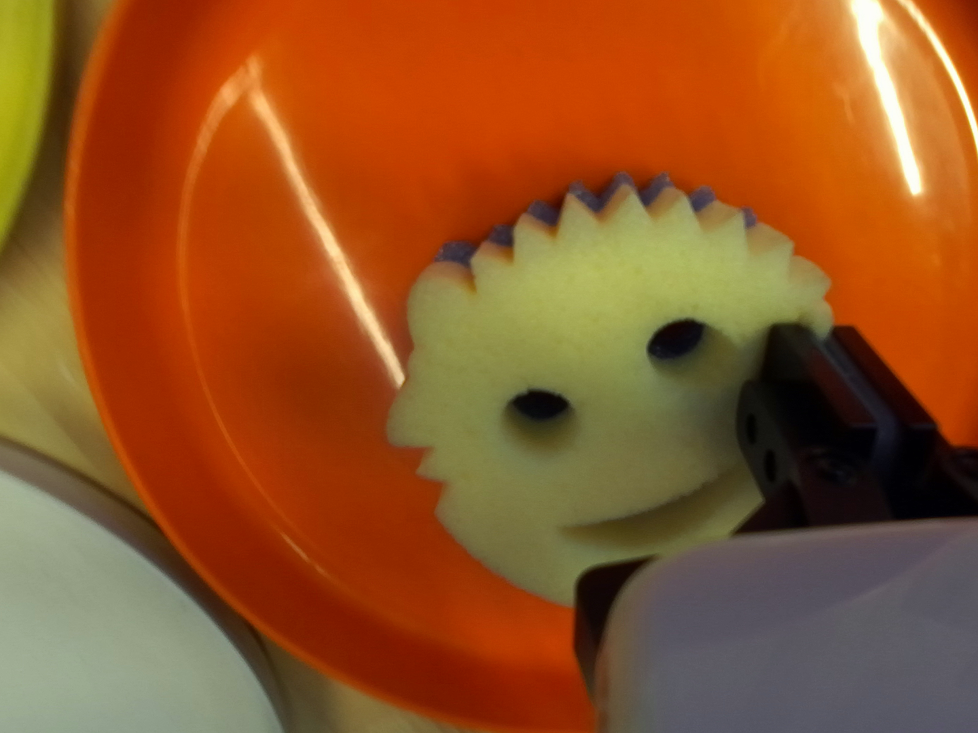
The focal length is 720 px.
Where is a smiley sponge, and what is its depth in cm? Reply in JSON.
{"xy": [582, 386], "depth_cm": 15.9}
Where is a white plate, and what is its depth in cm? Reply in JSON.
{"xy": [2, 610], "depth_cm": 23.9}
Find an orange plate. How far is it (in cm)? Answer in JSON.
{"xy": [276, 203], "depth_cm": 18.4}
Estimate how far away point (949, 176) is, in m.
0.180
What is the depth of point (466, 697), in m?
0.233
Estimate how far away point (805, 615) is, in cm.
7.0
